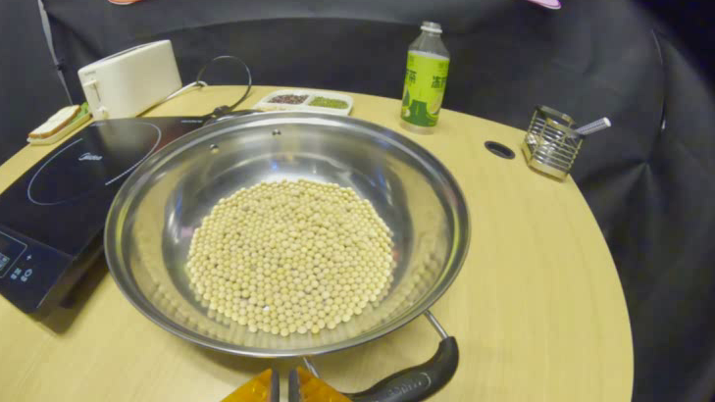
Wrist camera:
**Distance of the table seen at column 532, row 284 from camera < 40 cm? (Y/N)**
Y

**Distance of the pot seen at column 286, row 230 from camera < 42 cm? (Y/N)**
Y

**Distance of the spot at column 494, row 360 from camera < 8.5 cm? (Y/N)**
N

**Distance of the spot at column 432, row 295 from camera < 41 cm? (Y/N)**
Y

